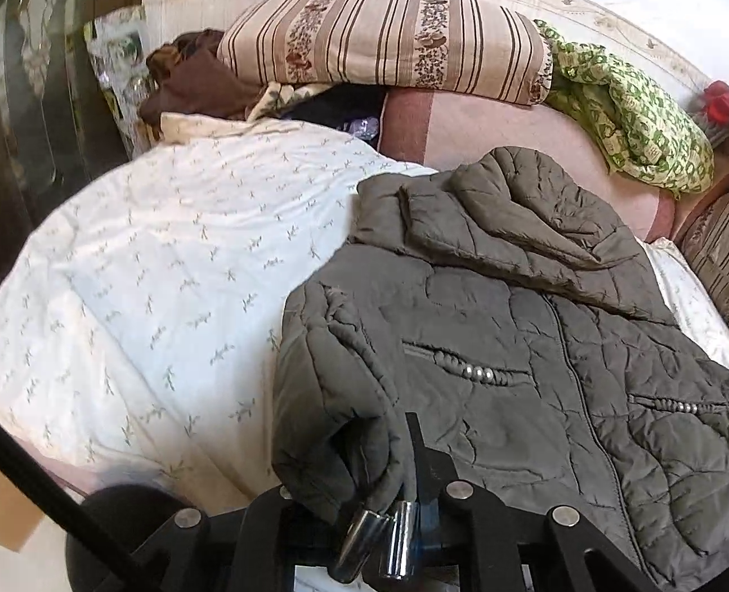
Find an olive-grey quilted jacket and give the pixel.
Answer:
[520,323]

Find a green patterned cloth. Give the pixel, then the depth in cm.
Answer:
[631,114], 49.8 cm

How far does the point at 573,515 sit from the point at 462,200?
0.407 meters

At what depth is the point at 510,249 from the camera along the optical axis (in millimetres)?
372

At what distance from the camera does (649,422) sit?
230 mm

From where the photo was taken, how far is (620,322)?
344 millimetres

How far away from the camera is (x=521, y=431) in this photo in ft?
0.734

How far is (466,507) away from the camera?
6.4cm

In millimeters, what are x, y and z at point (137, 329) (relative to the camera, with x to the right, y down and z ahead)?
(-228, 27, 292)

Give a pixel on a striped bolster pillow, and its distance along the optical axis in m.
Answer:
(389,41), 0.592 m

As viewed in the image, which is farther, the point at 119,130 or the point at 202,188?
the point at 119,130

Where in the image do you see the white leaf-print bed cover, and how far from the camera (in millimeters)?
(153, 266), 367 millimeters

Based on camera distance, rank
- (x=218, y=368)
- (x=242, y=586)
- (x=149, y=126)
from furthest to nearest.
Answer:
(x=149, y=126) → (x=218, y=368) → (x=242, y=586)

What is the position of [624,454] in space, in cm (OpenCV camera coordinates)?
(22.1, 12.8, 20.8)

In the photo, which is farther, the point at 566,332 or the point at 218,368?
the point at 566,332

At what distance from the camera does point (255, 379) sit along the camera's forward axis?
26.9 centimetres

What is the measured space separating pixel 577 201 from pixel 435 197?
237mm

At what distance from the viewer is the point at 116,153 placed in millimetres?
831

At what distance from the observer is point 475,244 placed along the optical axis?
363 mm

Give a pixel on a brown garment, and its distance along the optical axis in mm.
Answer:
(193, 81), 628 mm

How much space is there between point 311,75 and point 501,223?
588mm

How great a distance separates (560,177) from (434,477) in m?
0.536
